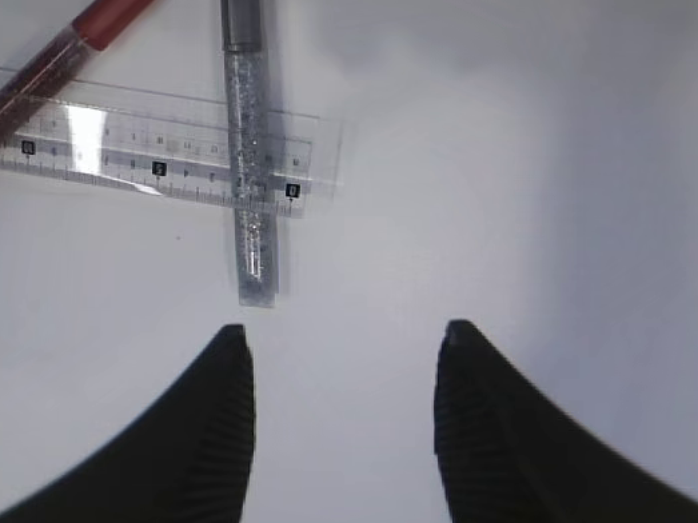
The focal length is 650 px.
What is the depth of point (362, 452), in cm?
27.7
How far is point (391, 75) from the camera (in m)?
0.235
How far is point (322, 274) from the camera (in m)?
0.259
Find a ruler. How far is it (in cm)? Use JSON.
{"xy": [152, 143], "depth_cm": 23.9}
